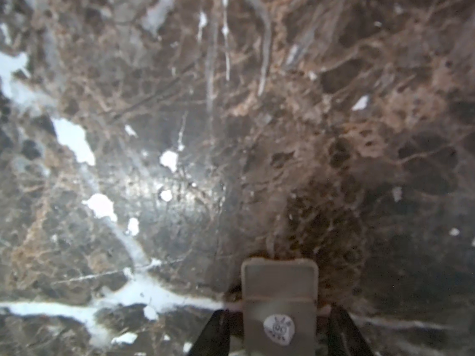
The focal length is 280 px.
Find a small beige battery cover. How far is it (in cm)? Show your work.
Pixel: (281, 284)
Edges: (244, 330), (315, 332)
Size in pixels = sqrt((315 - 244)^2 + (332 - 330)^2) = 71 px
Physical size ≈ 2.3 cm
Distance from the camera = focal length * physical size / size in pixels = 280 * 2.3 / 71 = 9.1 cm
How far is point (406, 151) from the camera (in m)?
0.079
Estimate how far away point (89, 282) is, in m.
0.096
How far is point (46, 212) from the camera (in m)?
0.090
